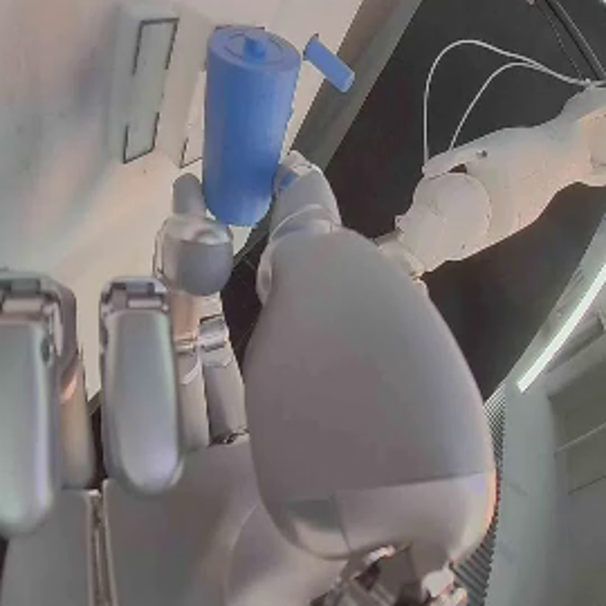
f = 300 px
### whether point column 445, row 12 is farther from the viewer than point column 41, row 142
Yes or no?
Yes

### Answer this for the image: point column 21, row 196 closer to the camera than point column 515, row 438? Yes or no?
Yes

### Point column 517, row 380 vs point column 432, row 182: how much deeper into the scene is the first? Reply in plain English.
Close to 164.2cm.

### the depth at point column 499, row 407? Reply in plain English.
Maybe 181.2cm.

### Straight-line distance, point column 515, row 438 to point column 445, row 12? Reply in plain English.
About 202.6cm.

